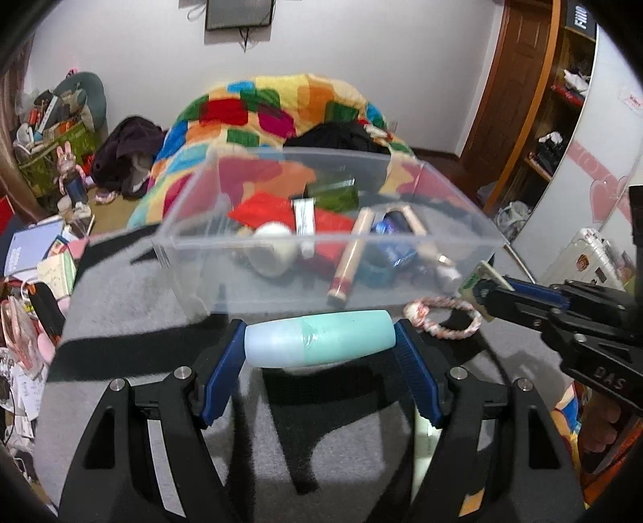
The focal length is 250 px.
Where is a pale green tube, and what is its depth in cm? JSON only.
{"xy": [336, 336], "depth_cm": 10.3}
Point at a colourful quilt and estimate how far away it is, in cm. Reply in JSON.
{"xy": [262, 111], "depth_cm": 68.0}
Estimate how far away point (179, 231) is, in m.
0.14
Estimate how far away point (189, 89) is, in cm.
114.1
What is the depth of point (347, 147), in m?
0.67
